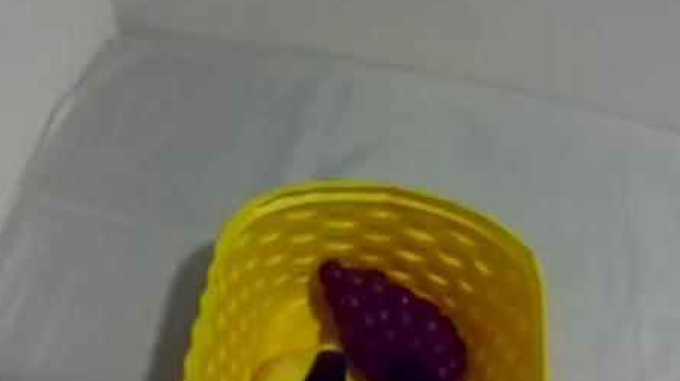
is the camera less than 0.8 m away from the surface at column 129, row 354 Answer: yep
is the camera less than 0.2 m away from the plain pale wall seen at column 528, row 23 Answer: nope
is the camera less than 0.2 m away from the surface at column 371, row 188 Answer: nope
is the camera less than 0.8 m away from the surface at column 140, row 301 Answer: yep
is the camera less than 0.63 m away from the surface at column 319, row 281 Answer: yep
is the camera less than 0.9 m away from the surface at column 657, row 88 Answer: yep
